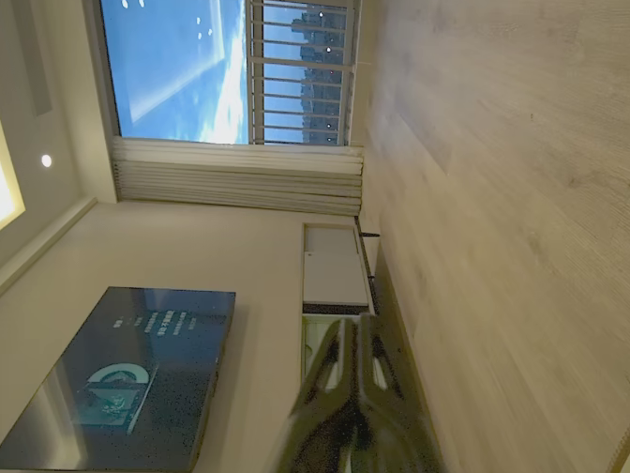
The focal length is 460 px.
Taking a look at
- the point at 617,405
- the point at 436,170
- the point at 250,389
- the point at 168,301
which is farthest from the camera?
the point at 168,301

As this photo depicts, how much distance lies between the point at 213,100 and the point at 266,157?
669mm

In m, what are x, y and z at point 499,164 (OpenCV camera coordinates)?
(0.496, -0.192, 1.225)

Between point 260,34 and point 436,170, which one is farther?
point 260,34

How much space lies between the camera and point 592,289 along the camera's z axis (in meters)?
0.785

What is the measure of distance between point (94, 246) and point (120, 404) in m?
1.756

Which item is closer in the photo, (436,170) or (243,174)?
(436,170)

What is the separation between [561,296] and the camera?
35.13 inches

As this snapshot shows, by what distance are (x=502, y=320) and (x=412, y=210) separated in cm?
110.3

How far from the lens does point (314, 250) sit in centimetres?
275.3

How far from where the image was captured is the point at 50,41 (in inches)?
138.74

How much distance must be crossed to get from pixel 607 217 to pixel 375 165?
2.660 m

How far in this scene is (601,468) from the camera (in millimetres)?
735

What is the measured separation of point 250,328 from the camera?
100.89 inches

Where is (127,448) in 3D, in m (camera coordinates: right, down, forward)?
(-0.694, 0.787, 1.751)

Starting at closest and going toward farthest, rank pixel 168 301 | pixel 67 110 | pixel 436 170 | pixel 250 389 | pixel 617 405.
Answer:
pixel 617 405 → pixel 436 170 → pixel 250 389 → pixel 168 301 → pixel 67 110

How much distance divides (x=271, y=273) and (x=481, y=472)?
2.036m

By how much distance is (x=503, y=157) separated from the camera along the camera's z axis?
3.907 feet

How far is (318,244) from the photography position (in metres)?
2.803

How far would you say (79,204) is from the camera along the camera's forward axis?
394.3 centimetres

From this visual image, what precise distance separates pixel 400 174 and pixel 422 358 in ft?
3.432

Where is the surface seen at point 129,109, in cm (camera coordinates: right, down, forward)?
(-153.9, -105.8, 407.6)

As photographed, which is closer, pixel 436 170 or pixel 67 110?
pixel 436 170
